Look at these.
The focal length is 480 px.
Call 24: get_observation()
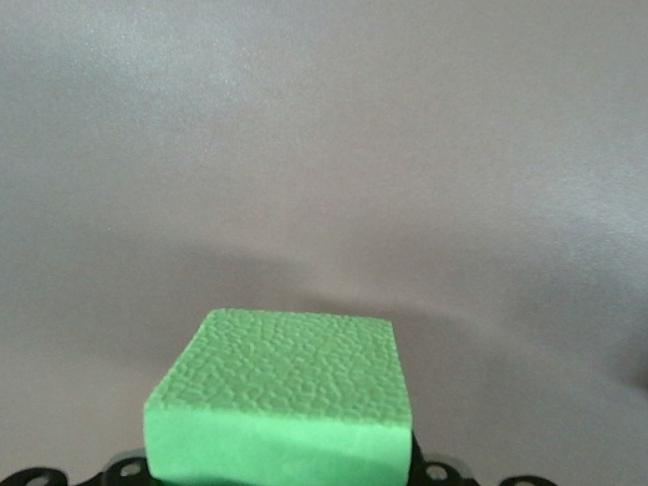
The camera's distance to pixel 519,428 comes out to 226 mm.
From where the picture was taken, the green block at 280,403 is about 105 mm away.
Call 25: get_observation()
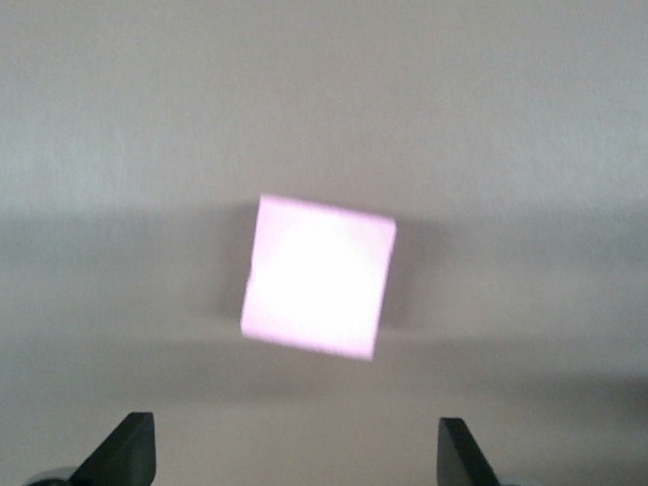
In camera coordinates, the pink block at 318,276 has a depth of 209 mm.
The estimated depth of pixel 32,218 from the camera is 274 mm.
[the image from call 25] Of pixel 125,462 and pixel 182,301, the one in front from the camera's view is pixel 125,462.
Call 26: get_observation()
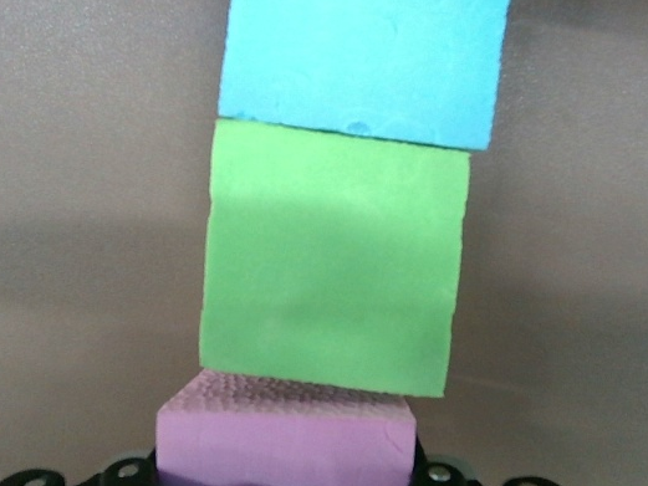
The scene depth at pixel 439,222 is 105 mm.
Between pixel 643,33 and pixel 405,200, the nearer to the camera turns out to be pixel 405,200.
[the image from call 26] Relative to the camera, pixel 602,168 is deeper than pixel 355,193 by 57 mm.
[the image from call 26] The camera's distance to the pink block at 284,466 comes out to 106 mm.
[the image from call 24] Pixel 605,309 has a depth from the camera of 213 mm.
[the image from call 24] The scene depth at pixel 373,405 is 107 mm.
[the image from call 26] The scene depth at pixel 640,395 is 173 mm.
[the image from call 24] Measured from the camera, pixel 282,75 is 209 mm away.
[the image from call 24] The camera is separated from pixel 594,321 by 215 mm.
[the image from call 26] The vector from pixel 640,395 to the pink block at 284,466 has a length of 142 mm.
